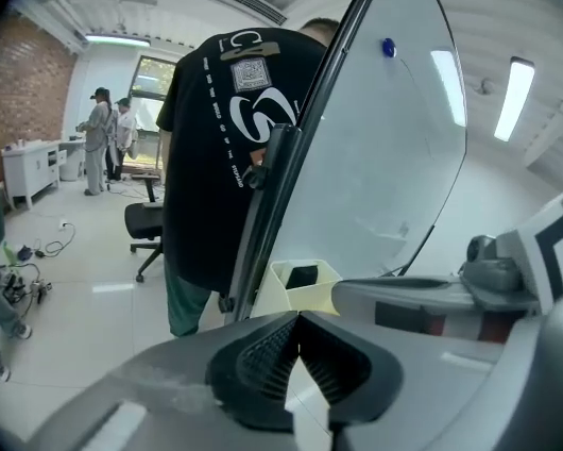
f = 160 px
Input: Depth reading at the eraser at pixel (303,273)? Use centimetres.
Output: roughly 23.9 centimeters
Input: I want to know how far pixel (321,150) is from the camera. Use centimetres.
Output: roughly 17.5 centimeters
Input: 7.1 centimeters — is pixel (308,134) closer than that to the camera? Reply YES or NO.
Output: NO
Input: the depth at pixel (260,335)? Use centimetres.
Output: roughly 6.8 centimeters
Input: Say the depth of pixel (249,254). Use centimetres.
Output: roughly 19.2 centimeters
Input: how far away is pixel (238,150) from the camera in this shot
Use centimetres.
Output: roughly 34.3 centimeters
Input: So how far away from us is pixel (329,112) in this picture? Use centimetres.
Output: roughly 15.3 centimeters
